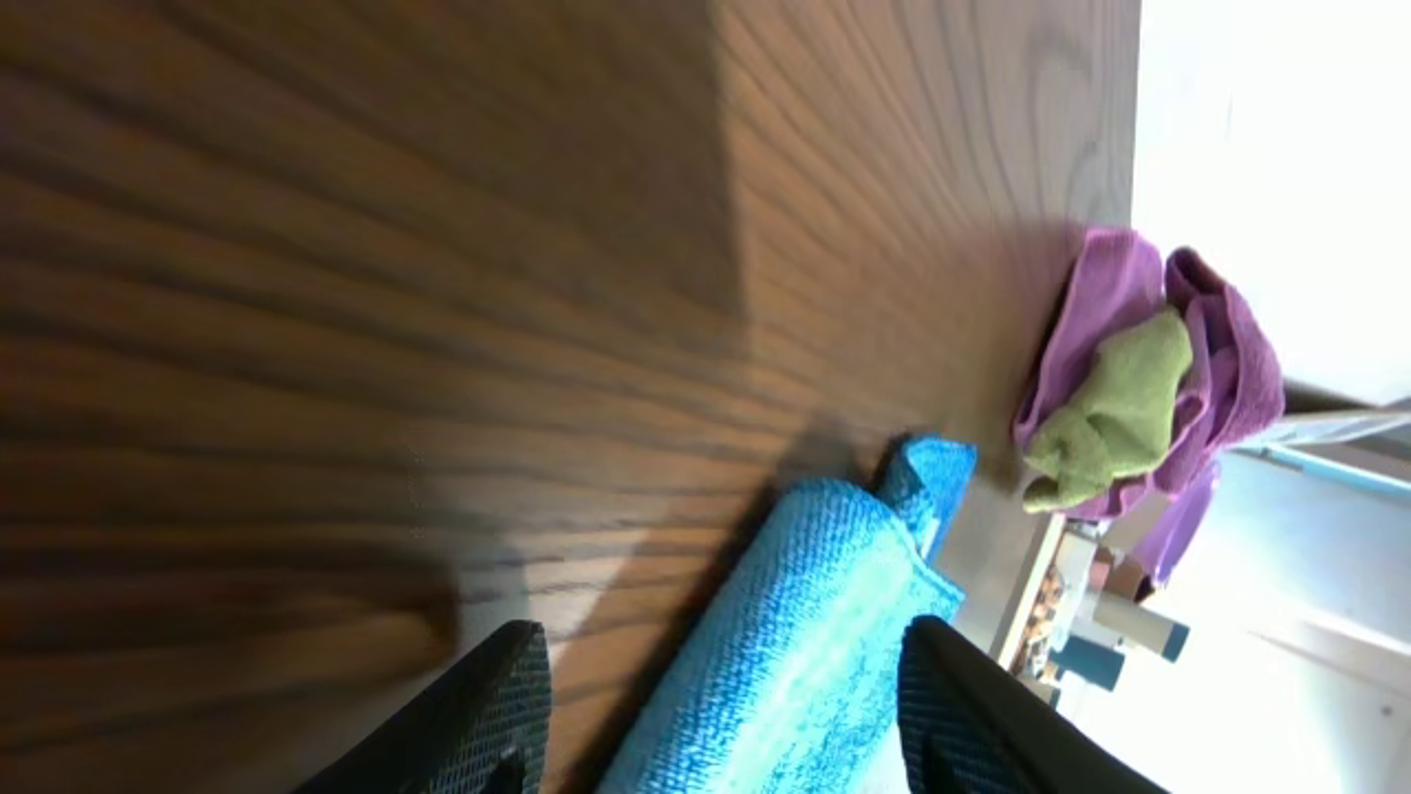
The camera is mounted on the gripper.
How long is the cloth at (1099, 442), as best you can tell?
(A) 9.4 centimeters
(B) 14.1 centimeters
(B) 14.1 centimeters
